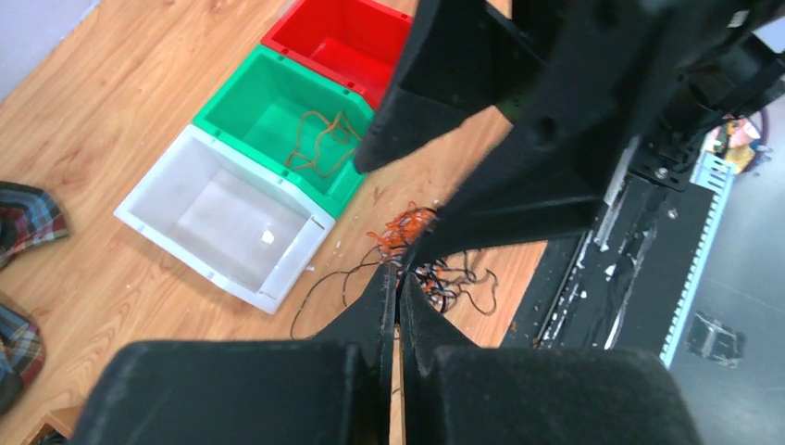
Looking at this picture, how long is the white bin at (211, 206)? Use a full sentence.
Along its longest axis, the white bin at (211, 206) measures 18.7 cm.
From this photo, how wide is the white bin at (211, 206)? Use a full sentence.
To grasp the white bin at (211, 206), the gripper must open about 12.0 cm.
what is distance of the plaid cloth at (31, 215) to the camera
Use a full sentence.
The distance from the camera to the plaid cloth at (31, 215) comes out to 46.5 cm.
